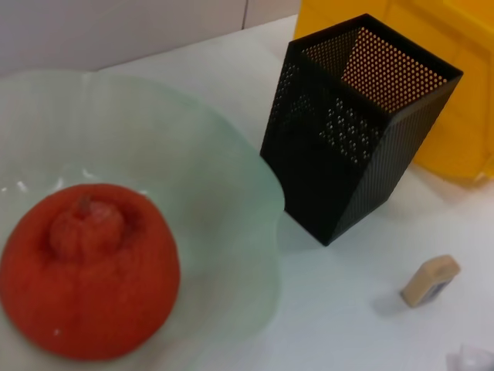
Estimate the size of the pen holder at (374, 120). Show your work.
True size ≈ 12.6 cm
Edges: (285, 208), (394, 30)
Apparent size = √((394 - 285)² + (208 - 30)²) = 209 px
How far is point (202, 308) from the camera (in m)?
0.25
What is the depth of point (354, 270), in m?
0.29
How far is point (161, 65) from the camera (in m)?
0.41
